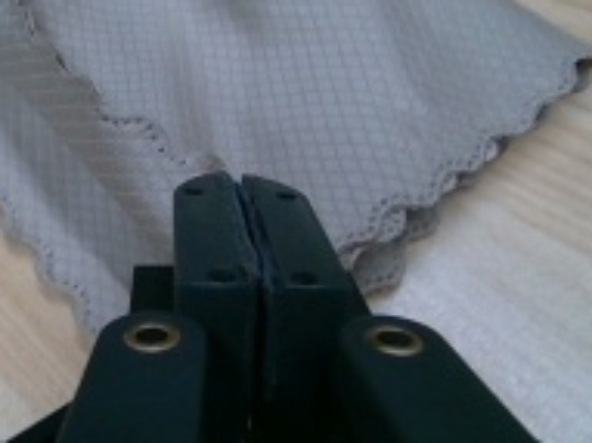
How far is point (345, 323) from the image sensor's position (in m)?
0.076

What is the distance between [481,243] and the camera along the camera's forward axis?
13.7 cm

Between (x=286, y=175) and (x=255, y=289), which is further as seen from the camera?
(x=286, y=175)

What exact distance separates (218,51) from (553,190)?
0.249ft

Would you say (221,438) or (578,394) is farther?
(578,394)

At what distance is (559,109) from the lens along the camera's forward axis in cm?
15.5

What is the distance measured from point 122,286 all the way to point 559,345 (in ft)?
0.252

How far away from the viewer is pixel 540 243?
0.450 feet

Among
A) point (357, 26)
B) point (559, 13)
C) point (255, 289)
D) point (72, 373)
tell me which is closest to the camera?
point (255, 289)

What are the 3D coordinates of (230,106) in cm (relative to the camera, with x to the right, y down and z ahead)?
(-1.4, -2.4, 14.1)

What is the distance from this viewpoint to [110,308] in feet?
0.376

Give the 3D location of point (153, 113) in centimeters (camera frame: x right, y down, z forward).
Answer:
(-3.0, -2.3, 13.8)

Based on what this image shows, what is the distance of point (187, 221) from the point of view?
8.7cm

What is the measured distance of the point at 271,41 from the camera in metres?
0.146

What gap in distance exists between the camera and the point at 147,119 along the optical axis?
0.445 ft

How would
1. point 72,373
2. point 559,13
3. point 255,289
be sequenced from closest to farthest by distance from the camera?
point 255,289
point 72,373
point 559,13

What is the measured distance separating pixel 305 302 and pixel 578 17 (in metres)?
0.128

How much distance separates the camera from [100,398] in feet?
0.193

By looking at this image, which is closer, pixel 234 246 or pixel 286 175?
pixel 234 246

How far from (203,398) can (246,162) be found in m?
0.076

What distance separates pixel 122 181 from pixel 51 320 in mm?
30

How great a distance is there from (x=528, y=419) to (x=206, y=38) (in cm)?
10.2

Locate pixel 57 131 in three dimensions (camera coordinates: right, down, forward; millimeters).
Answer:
(-51, -19, 137)
